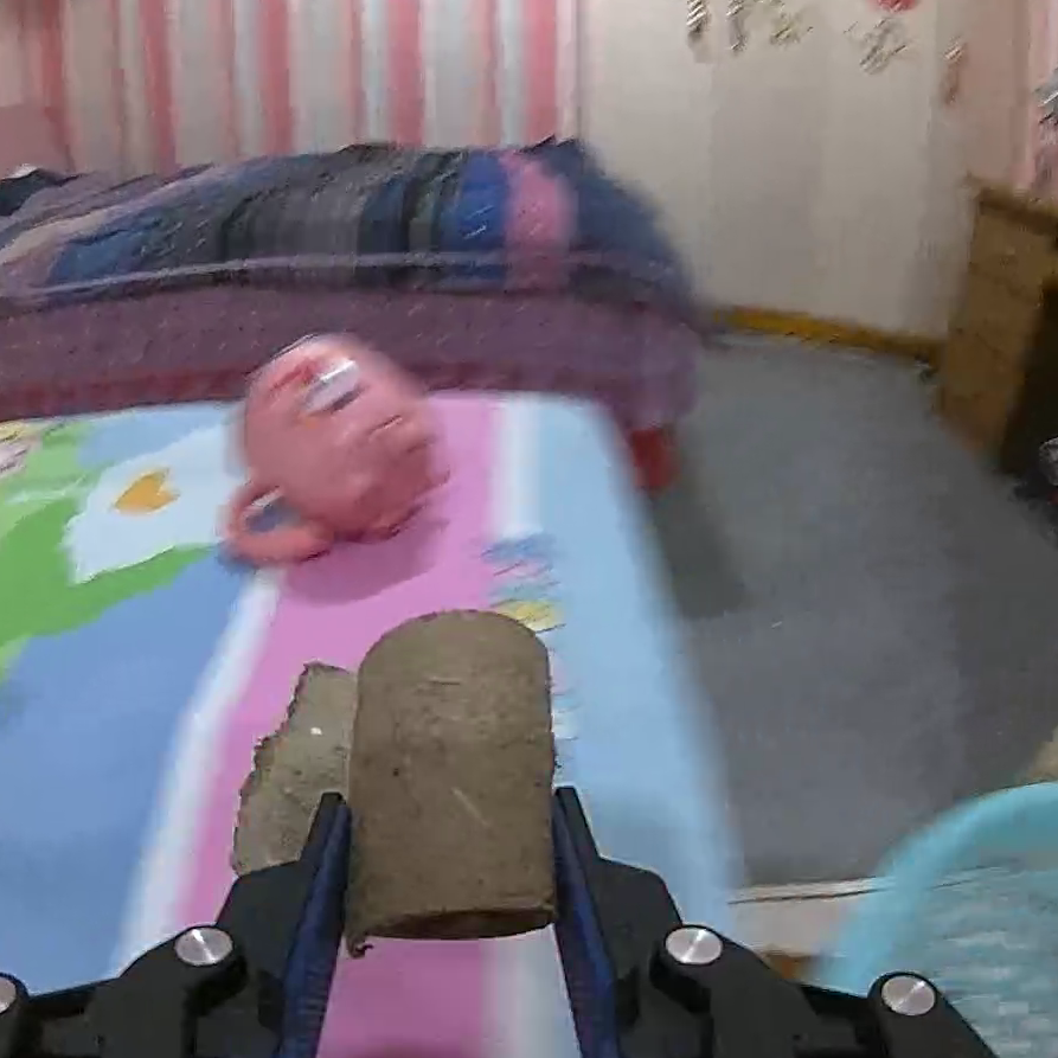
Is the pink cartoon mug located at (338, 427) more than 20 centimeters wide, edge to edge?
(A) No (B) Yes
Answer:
(A) No
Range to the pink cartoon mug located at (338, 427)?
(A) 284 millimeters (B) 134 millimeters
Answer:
(A) 284 millimeters
